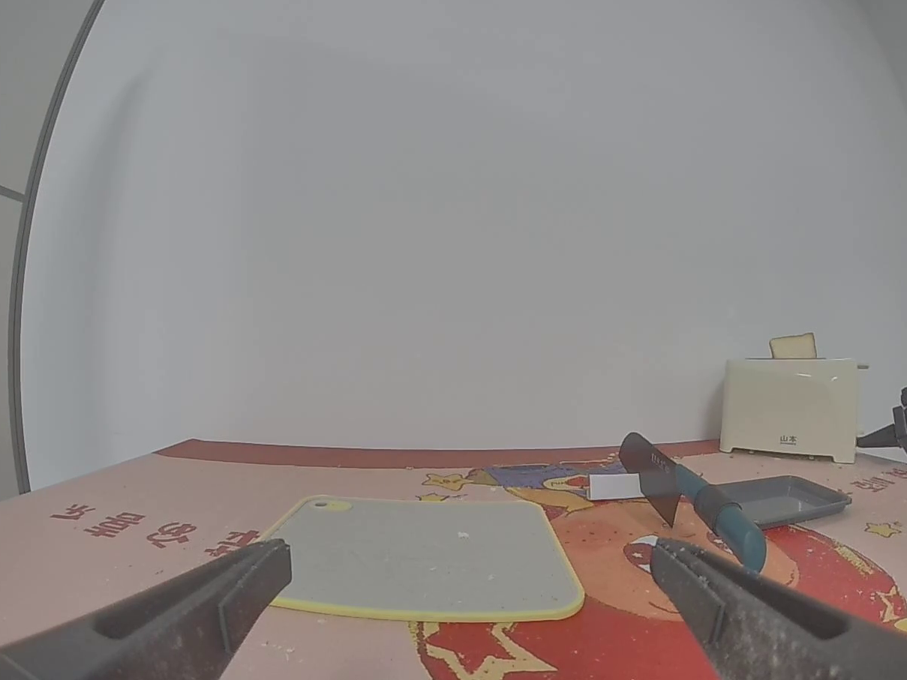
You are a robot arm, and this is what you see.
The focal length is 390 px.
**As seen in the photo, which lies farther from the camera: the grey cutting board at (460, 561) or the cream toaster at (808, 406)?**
the cream toaster

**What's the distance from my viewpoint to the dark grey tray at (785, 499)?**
346 mm

